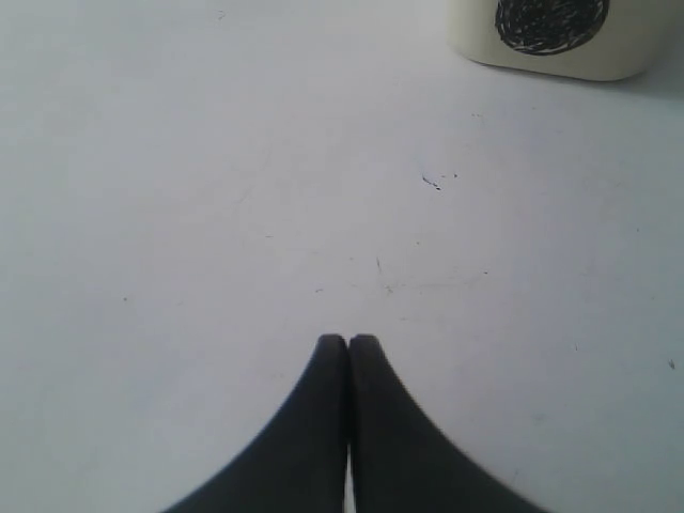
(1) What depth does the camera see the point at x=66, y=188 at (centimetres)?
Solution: 30.6
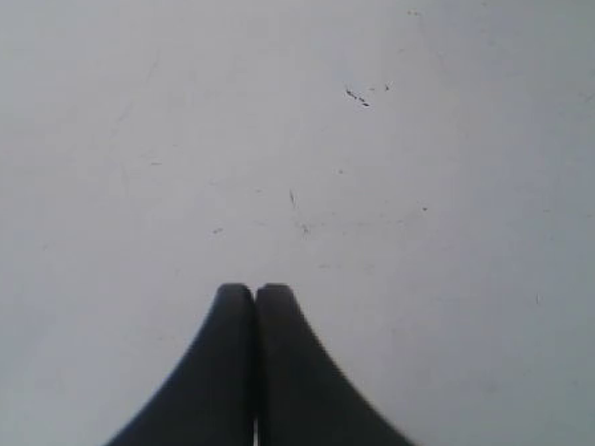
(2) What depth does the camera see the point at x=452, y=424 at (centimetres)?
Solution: 22.1
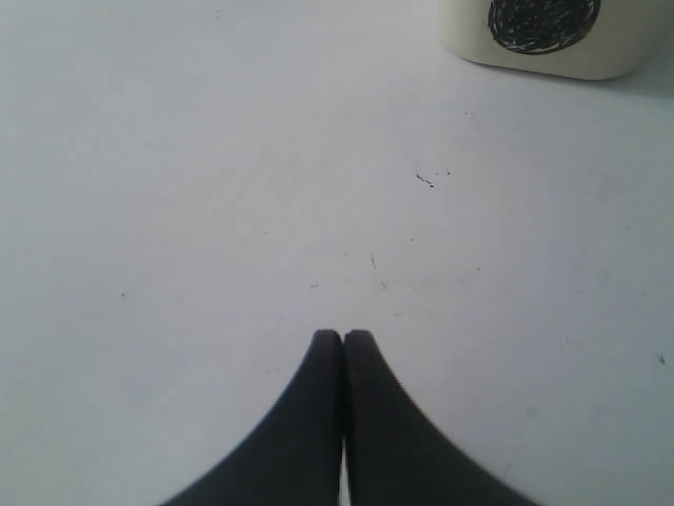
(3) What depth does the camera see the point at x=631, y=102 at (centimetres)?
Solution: 37.0
